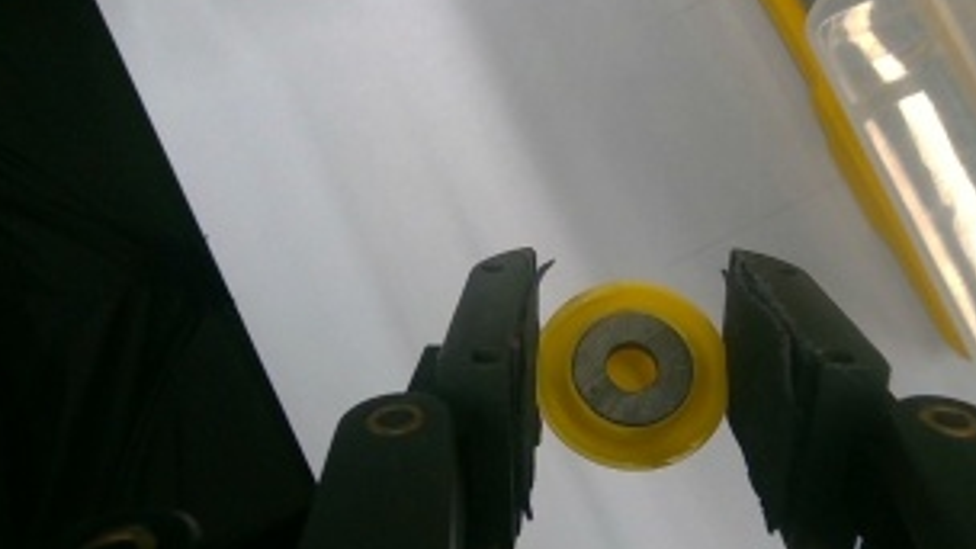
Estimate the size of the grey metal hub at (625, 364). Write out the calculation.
True size: about 1.5 cm
Edges: (583, 343), (687, 395)
Size in the image = sqrt((687 - 583)^2 + (395 - 343)^2) = 116 px
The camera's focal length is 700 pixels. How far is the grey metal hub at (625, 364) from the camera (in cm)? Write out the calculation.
Depth = focal length * true size / size in the image = 700 * 1.5 / 116 = 9.1 cm
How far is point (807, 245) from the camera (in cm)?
36.7
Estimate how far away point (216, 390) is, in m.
0.43
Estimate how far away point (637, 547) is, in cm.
35.7
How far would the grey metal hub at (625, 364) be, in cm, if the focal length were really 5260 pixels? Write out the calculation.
Depth = focal length * true size / size in the image = 5260 * 1.5 / 116 = 68.0 cm
